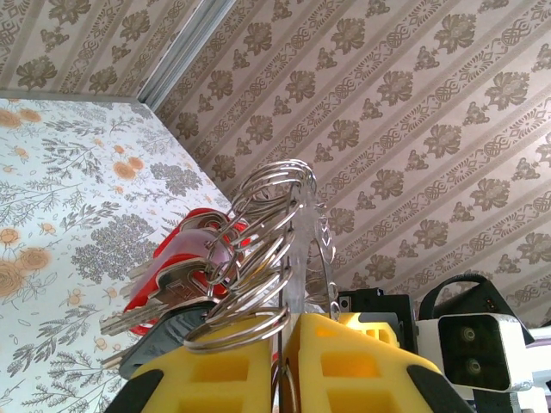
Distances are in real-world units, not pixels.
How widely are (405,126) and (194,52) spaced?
0.508 metres

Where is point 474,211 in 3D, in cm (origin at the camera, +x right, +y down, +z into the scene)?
(39.8, 0.9, 67.5)

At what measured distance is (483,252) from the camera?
2.264ft

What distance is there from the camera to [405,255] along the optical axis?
0.744 m

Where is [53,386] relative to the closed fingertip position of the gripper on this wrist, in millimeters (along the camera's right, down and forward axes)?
(-227, 146, 239)

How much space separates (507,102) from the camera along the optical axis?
612mm

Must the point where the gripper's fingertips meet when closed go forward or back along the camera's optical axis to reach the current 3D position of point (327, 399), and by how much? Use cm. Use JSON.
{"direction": "back", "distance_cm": 3.8}

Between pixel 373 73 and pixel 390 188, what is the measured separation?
23.8 cm

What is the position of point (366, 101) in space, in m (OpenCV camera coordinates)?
(0.182, -0.217, 0.691)

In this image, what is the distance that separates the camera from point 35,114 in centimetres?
53.8

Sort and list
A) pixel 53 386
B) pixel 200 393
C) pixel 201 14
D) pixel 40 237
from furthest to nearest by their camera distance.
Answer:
pixel 201 14 → pixel 40 237 → pixel 53 386 → pixel 200 393

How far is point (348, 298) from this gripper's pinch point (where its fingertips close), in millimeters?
198

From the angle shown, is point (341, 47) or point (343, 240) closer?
point (341, 47)

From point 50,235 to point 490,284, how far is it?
1.634 ft

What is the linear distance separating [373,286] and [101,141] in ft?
2.141

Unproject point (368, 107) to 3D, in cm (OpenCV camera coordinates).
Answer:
(18.6, -20.5, 69.3)

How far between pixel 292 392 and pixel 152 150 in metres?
0.701

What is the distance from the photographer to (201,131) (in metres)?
0.836

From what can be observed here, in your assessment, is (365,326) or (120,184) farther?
(120,184)

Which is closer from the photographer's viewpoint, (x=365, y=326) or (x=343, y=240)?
(x=365, y=326)

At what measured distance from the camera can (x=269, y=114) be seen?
0.766m

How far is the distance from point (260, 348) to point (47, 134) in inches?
23.72

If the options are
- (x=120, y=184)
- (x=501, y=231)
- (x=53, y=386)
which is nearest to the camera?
(x=53, y=386)

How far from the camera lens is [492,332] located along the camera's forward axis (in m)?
0.194

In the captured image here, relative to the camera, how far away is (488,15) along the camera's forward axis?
1.930 ft

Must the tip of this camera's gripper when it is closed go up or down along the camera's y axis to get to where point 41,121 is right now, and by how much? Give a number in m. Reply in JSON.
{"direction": "up", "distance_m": 0.173}

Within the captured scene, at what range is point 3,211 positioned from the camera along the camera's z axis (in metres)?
0.406
